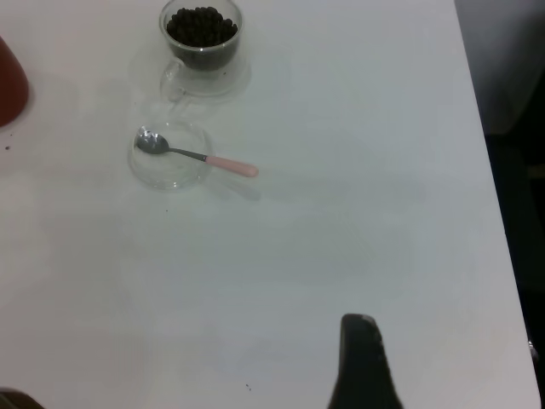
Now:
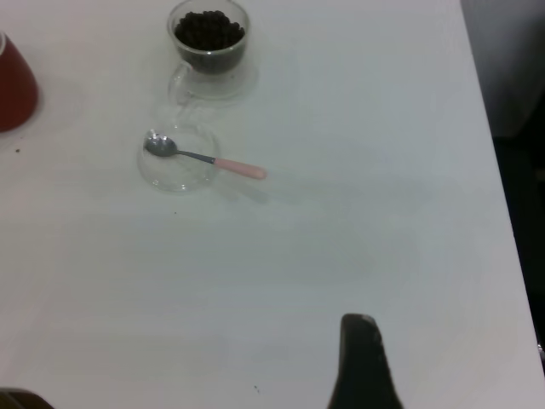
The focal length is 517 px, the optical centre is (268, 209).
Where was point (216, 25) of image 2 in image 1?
[209, 21]
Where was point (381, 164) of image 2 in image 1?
[374, 162]
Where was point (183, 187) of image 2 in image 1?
[175, 184]
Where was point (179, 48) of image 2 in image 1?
[171, 44]
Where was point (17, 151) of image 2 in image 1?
[7, 148]
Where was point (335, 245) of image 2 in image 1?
[327, 244]
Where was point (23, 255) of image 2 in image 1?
[12, 253]
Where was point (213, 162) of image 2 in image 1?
[204, 159]
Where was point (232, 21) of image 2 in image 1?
[224, 18]
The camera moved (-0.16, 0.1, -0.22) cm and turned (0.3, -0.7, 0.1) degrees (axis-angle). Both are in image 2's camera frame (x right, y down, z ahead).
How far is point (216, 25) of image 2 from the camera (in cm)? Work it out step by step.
In image 1: (209, 21)
Lens distortion: small
Corrected for the turn = (209, 21) rotated by (-0.3, 0.7, -0.1) degrees = (215, 24)
Shift in x = 215 - 216 = -1 px, too small to triangulate
Depth ≈ 55.8 cm
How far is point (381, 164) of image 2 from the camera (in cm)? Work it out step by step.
In image 1: (374, 162)
Lens distortion: small
Corrected for the turn = (374, 162) rotated by (-0.3, 0.7, -0.1) degrees = (380, 164)
Shift in x = 380 - 381 = -1 px, too small to triangulate
Depth ≈ 54.8 cm
